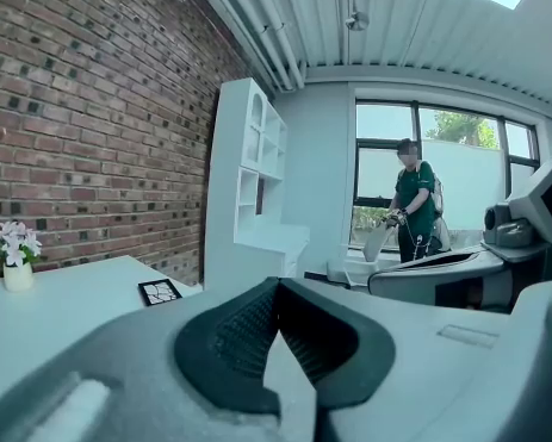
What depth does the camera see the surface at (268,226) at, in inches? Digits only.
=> 69.4
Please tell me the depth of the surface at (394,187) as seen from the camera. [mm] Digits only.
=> 2218
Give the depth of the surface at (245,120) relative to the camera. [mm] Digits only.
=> 1044
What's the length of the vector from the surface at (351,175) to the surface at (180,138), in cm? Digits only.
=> 187.3
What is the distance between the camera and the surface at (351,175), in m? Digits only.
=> 2.050
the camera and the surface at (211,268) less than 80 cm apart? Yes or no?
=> No.
